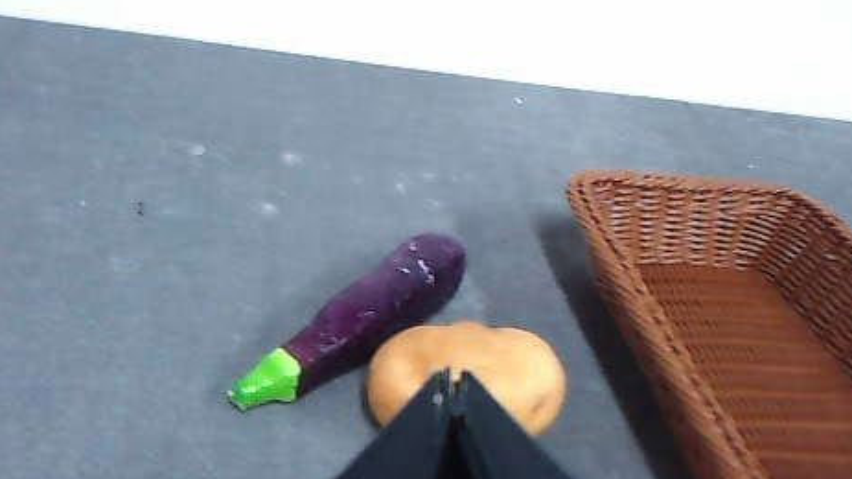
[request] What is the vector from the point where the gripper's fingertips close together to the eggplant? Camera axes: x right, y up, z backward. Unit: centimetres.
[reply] (-2.0, -0.2, -32.3)
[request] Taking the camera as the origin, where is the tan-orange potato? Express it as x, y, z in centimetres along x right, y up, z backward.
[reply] (2.9, -6.1, -38.7)
